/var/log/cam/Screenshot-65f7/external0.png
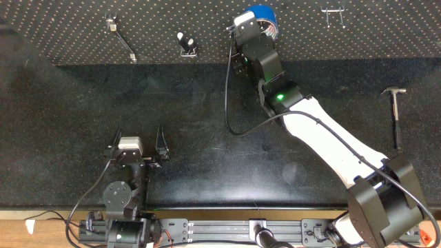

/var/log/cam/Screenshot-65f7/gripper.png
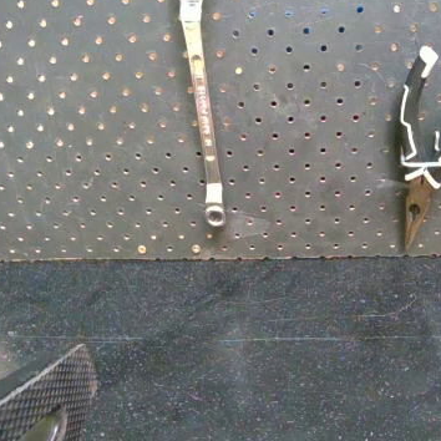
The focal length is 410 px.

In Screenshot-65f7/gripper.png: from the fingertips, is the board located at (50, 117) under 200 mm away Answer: No
